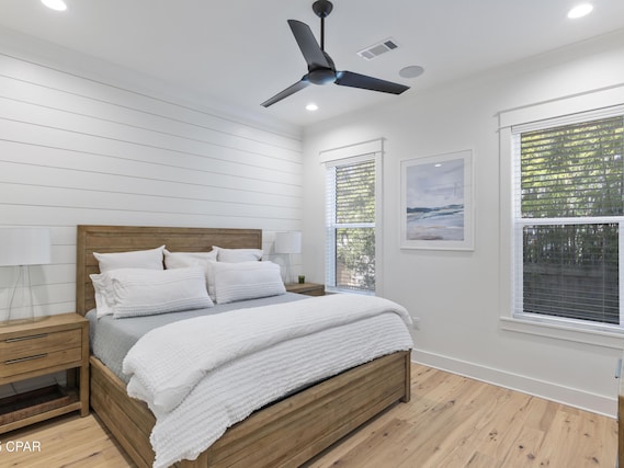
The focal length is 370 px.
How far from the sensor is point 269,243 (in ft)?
15.4

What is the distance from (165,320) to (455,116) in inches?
126

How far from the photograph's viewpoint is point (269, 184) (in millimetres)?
4688

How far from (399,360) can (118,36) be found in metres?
3.37

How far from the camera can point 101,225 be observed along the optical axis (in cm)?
326

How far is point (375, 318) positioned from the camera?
2.71 meters

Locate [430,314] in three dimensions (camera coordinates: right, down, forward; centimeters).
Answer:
(122, 83, 377)

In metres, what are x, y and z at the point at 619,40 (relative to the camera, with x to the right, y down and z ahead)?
(2.31, -1.46, 2.74)

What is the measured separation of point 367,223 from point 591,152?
2.23 metres

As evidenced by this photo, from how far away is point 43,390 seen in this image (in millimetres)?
2859

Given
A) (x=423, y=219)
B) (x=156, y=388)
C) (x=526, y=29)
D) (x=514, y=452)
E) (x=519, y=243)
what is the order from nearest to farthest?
(x=156, y=388), (x=514, y=452), (x=526, y=29), (x=519, y=243), (x=423, y=219)

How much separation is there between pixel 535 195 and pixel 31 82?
4.28 meters

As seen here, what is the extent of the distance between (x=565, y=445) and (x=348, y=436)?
1401mm

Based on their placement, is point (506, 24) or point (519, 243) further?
point (519, 243)

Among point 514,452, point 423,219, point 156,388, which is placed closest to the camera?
point 156,388

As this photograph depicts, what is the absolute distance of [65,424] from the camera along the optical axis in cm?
259

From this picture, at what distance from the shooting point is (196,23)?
2.69 meters

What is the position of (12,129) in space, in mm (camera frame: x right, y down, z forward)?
(-2323, -809, 2838)

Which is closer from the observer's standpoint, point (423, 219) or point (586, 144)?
point (586, 144)

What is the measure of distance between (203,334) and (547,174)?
3.01m

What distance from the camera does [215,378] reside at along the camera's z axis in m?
1.74

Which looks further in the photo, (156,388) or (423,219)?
(423,219)

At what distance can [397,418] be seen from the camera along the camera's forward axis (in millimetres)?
2690
